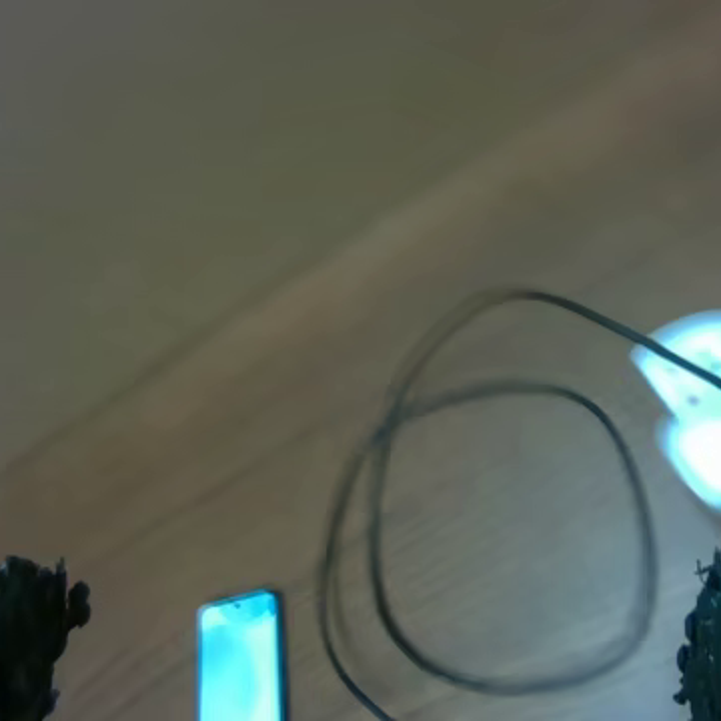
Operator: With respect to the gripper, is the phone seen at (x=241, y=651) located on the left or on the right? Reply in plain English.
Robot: Left!
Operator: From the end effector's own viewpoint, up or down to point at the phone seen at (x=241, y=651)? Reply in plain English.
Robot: Go down.
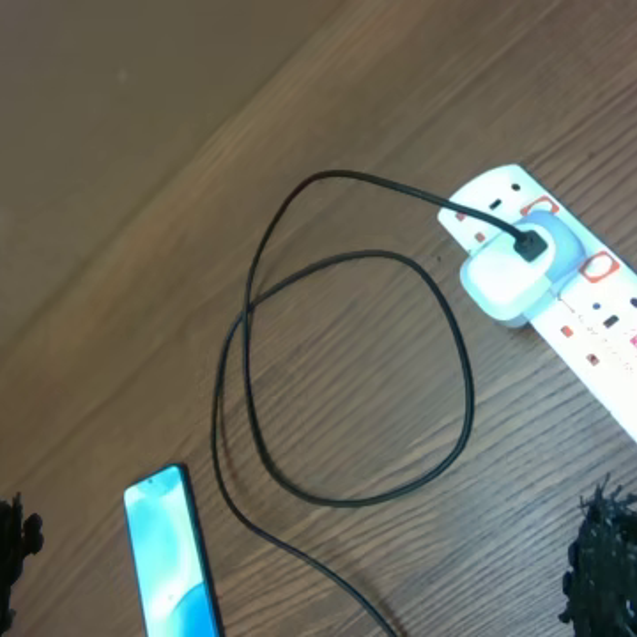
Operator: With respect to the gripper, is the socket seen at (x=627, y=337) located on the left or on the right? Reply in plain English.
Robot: Right!
